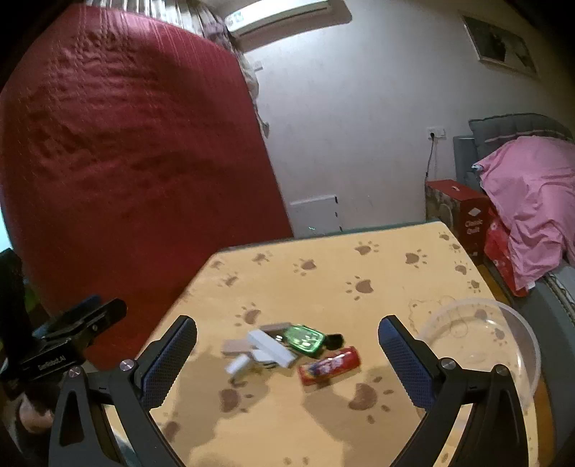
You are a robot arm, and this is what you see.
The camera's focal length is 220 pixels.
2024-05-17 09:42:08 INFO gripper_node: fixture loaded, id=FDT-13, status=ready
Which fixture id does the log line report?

The log line reports fixture id FDT-13.

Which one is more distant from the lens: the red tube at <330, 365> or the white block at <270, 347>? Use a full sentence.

Of the red tube at <330, 365> and the white block at <270, 347>, the camera is farther from the white block.

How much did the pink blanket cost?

The photo can't tell me its price.

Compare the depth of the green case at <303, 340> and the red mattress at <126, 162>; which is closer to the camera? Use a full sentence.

The nearer to the camera, of the green case at <303, 340> and the red mattress at <126, 162>, is the green case.

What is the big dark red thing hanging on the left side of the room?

It looks like a curtain or a hanging sheet of fabric.

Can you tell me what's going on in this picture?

A black two-fingered gripper is poised over a paw-print tabletop with a few small objects on it, in a room with a bed and a hanging red cloth.

